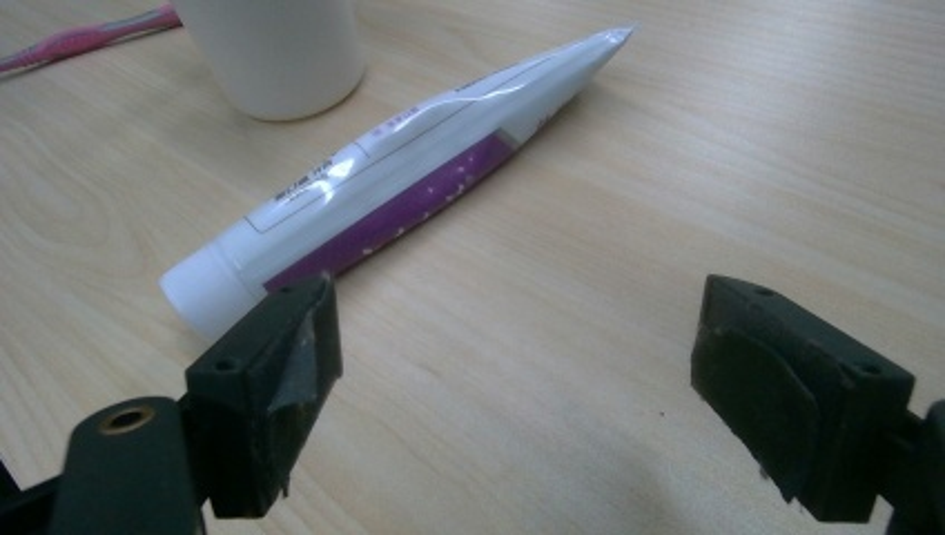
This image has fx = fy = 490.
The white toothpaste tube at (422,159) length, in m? 0.187 meters
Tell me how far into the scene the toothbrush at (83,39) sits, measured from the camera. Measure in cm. 28.7 centimeters
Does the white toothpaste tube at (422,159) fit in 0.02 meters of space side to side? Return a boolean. false
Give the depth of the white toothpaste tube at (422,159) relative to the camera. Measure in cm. 17.0 centimeters
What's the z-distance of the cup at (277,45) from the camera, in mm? 197 millimeters
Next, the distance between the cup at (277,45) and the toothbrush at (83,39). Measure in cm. 18.2 centimeters
